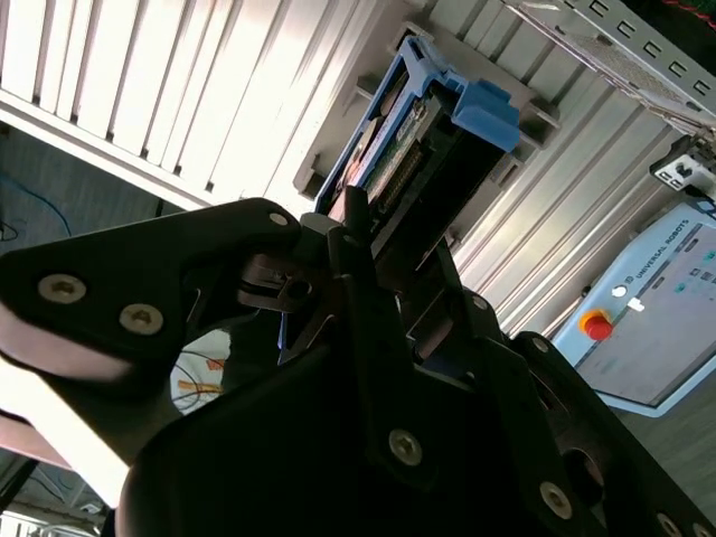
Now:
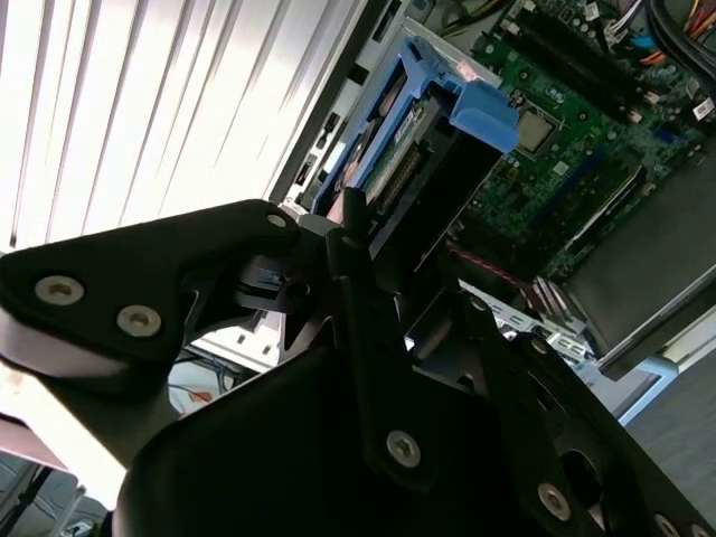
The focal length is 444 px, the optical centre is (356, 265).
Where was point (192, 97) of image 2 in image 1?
out of view
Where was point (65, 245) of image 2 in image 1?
on the gripper
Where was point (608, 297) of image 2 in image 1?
out of view
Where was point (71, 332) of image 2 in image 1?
on the gripper
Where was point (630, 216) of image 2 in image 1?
out of view
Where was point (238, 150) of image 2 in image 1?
out of view
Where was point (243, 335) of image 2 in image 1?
hidden
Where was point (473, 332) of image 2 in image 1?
on the gripper
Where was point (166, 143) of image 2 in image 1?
out of view
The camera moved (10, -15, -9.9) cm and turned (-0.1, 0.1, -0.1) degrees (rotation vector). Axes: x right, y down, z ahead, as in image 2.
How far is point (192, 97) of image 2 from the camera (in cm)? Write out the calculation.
Same point in image 1: out of view, so can't triangulate
Estimated depth ≈ 46.1 cm
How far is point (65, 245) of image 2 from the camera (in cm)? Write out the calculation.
Same point in image 1: it moves with the camera, so can't triangulate
Estimated depth ≈ 7.5 cm
